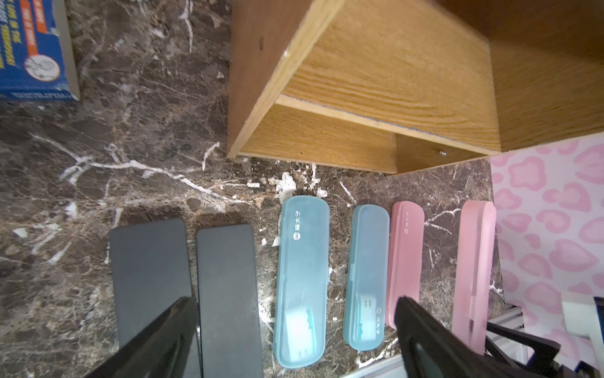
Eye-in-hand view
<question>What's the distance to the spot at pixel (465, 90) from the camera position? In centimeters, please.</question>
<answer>24.2 centimeters</answer>
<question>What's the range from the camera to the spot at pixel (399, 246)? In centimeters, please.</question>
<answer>39.4 centimeters</answer>
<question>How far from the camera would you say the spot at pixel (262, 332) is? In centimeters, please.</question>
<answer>28.7 centimeters</answer>
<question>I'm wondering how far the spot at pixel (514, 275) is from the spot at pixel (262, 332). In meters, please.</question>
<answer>0.760 meters</answer>
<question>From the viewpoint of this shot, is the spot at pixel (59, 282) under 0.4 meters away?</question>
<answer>Yes</answer>
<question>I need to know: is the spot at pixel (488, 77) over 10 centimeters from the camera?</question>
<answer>Yes</answer>
